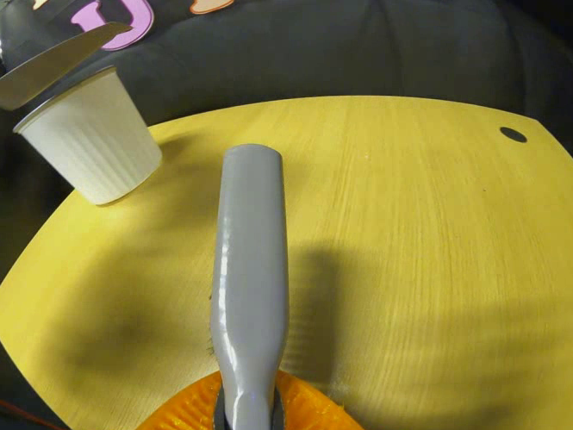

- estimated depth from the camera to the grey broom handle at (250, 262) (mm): 114
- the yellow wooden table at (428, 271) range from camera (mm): 189
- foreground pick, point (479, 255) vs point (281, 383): point (281, 383)
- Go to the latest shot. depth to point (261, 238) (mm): 121
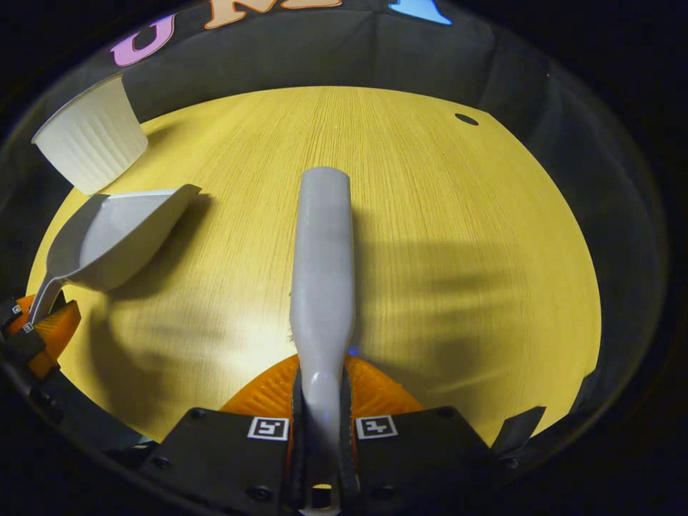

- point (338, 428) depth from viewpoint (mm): 83
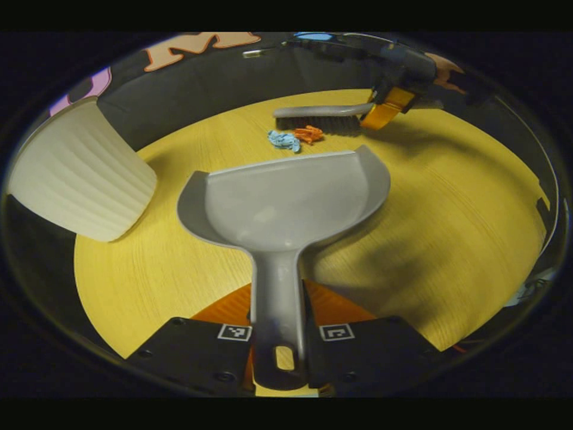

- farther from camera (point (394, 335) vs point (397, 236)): point (397, 236)
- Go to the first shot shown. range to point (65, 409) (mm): 138
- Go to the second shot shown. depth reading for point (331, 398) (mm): 91
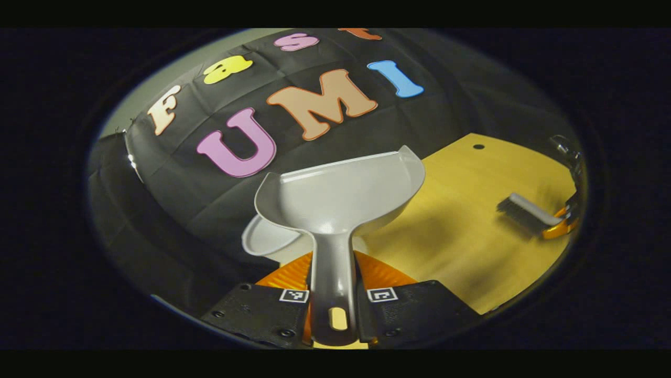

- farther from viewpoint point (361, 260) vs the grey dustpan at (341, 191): grey dustpan at (341, 191)
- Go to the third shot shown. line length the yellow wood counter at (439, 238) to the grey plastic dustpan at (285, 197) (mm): 186
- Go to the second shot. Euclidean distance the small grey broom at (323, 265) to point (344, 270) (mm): 11
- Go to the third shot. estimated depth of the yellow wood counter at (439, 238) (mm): 158
